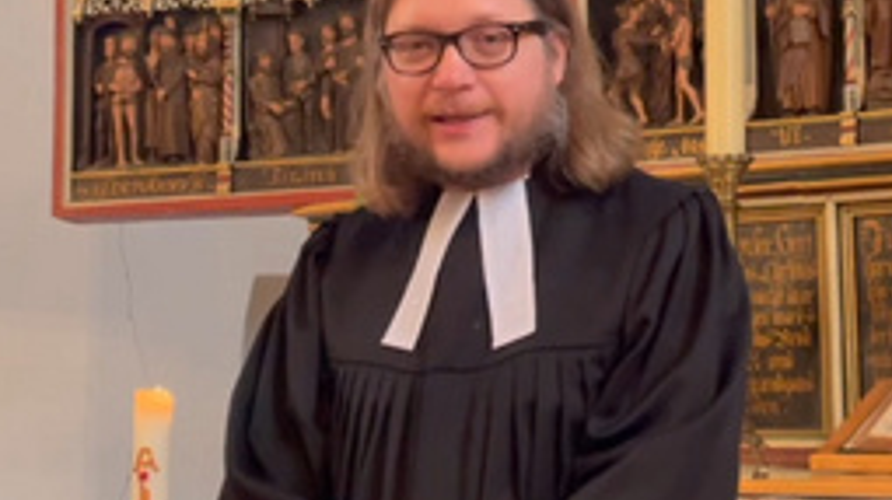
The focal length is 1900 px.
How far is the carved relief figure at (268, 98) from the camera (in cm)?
624.6
